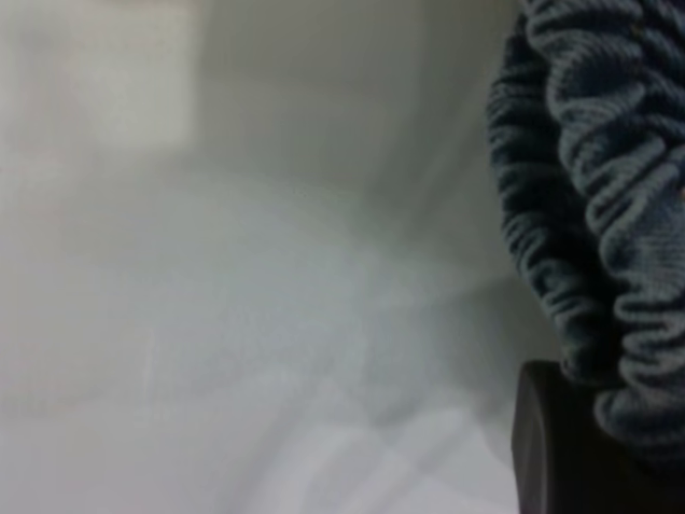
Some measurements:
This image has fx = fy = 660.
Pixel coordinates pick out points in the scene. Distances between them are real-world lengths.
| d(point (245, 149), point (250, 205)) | 1.2 cm |
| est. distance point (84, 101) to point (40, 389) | 6.4 cm |
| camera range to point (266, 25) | 12.5 cm |
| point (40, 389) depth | 14.6 cm |
